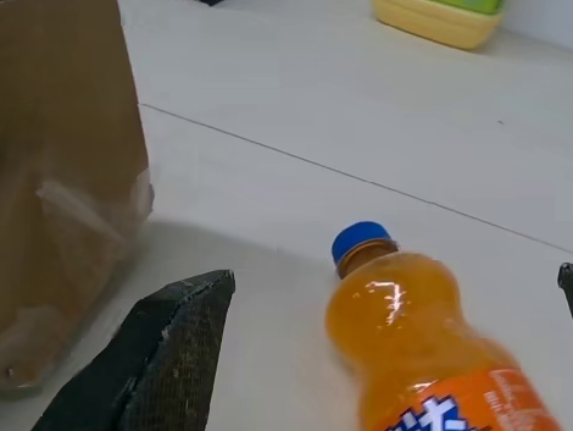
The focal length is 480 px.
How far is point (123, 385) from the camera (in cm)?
6.0
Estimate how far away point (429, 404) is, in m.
0.15
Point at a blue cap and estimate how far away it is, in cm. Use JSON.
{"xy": [359, 233], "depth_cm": 22.6}
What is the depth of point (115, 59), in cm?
17.6
